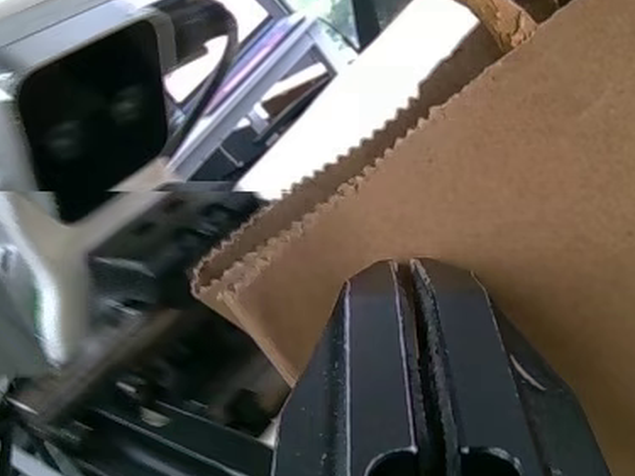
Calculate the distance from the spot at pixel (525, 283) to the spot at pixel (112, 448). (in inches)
3.3

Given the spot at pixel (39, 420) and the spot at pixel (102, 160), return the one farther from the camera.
spot at pixel (102, 160)

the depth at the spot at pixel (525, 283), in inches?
3.8

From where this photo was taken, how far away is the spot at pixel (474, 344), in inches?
2.9

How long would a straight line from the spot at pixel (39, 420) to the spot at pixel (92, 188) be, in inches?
2.2

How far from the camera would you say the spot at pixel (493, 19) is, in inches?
4.4

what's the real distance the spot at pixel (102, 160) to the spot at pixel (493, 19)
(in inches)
3.8

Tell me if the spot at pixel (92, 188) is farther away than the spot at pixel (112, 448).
yep

